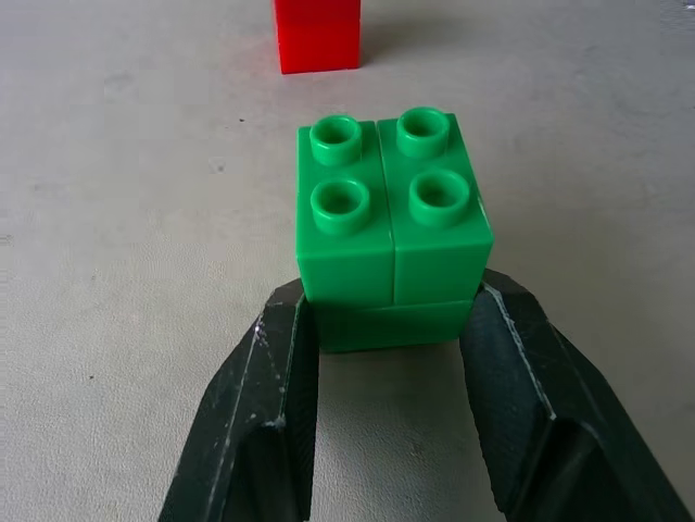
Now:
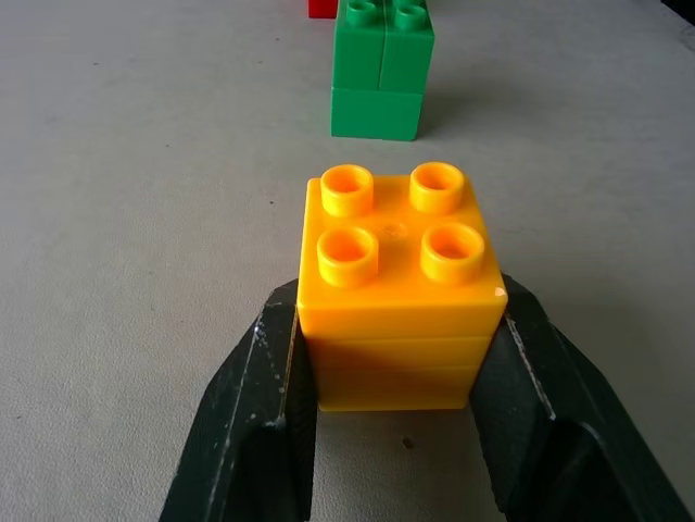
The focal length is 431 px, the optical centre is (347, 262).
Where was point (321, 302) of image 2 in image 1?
moved
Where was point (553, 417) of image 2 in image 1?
on the gripper
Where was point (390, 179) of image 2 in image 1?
moved
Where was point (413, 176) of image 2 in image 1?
moved
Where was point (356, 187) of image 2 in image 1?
moved
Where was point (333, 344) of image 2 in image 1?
moved
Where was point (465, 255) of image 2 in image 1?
moved
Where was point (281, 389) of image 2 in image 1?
on the gripper
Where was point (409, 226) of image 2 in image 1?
moved
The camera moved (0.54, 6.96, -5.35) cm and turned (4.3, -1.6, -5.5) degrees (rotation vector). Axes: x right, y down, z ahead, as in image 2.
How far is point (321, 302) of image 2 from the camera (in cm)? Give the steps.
In image 1: it moved, so can't triangulate
Depth ≈ 6.8 cm
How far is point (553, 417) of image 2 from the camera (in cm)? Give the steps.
In image 1: it moves with the camera, so can't triangulate
Depth ≈ 5.8 cm
